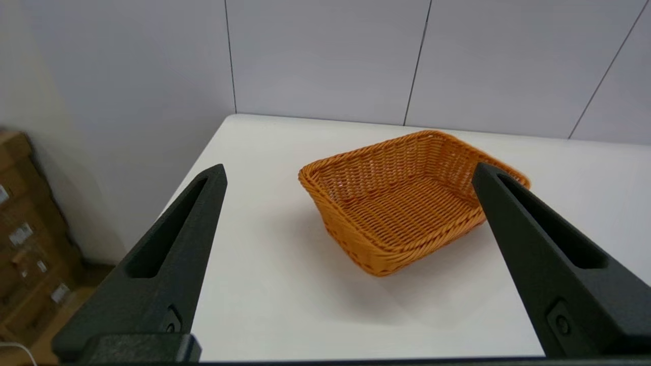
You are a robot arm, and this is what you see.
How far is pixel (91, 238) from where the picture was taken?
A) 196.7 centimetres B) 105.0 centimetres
B)
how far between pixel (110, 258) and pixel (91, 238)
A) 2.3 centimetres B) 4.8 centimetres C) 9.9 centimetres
C)
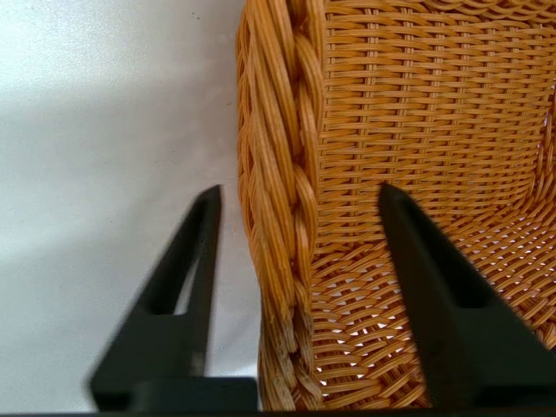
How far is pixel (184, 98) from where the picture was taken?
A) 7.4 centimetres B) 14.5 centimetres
B)
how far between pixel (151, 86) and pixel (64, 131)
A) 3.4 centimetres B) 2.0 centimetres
A)
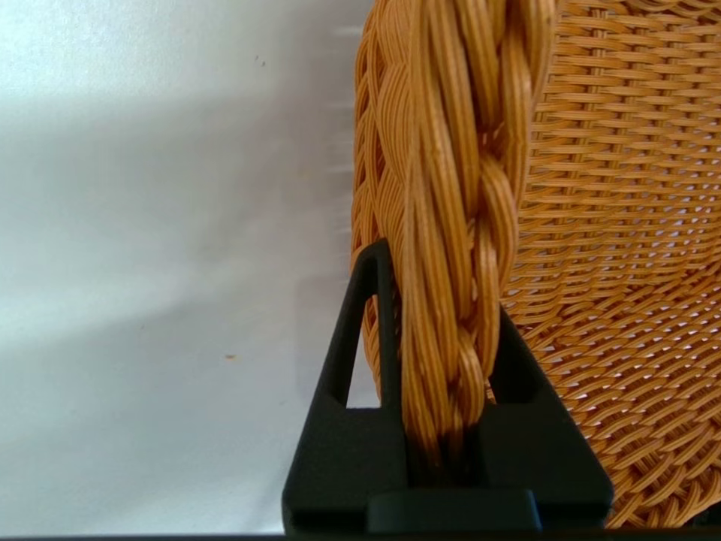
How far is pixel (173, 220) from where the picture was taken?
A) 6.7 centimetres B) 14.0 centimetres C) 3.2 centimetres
B)
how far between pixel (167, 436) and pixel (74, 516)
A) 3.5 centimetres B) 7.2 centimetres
A)
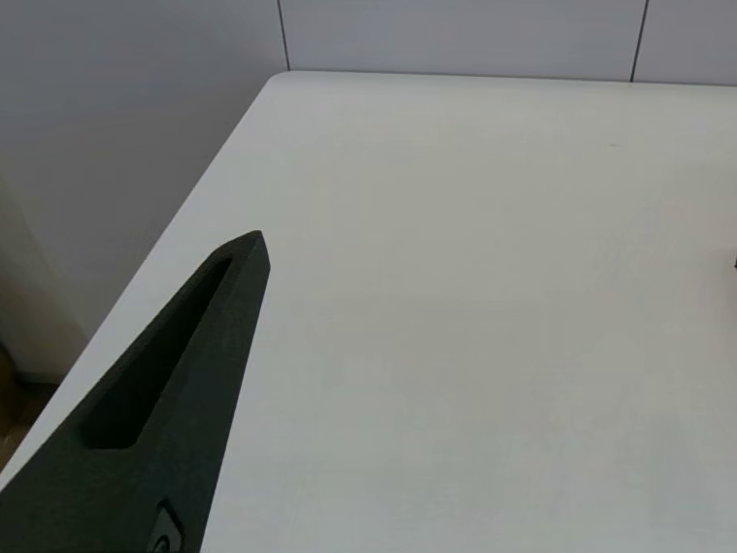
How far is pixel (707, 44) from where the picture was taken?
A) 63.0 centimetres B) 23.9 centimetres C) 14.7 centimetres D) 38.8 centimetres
A)
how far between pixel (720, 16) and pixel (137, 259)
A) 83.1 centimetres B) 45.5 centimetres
A)
